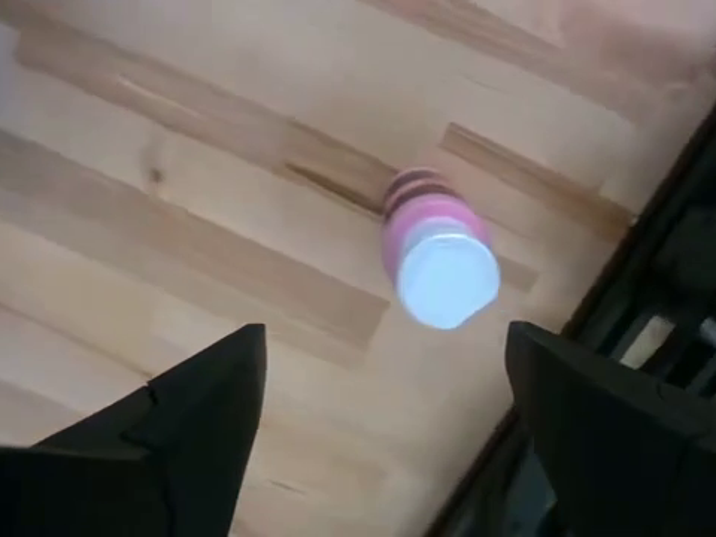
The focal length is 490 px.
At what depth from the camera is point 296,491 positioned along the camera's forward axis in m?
0.28

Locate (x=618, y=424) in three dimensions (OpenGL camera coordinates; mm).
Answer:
(38, -23, -71)

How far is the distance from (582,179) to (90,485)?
0.717 ft

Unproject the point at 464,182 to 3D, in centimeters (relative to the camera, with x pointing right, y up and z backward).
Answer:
(4.8, 3.8, -21.8)

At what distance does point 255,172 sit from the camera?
0.725 ft

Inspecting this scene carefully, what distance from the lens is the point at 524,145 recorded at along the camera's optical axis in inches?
8.31

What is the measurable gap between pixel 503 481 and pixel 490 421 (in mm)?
32

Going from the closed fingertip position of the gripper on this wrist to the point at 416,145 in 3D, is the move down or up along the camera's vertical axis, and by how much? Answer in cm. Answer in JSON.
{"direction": "up", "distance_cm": 7.2}

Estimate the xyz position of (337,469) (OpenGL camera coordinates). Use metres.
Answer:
(-0.011, -0.113, -0.275)

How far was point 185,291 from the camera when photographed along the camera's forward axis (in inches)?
9.55

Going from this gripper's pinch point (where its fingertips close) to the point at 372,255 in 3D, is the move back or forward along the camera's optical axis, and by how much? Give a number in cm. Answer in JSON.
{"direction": "forward", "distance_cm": 12.2}

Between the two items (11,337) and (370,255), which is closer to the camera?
(370,255)

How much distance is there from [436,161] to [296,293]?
9.1 cm

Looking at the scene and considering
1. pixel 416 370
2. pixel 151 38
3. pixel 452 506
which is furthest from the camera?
pixel 452 506

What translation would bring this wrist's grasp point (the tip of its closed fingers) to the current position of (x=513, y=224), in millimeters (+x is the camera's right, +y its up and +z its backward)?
(62, 38, -114)

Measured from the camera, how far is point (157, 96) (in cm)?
21.1

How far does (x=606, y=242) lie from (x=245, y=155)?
0.17 metres

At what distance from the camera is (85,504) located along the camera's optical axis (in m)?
0.04

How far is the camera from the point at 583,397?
7.9 centimetres

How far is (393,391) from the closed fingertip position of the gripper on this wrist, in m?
0.15

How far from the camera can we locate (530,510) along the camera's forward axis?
8.97 inches

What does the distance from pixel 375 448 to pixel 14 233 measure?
0.22 meters

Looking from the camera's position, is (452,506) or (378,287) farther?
(452,506)

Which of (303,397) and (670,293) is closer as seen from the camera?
(670,293)

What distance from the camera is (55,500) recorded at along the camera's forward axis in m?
0.04

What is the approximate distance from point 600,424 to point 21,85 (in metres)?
0.26

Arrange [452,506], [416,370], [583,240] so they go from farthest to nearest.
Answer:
[452,506] > [416,370] > [583,240]
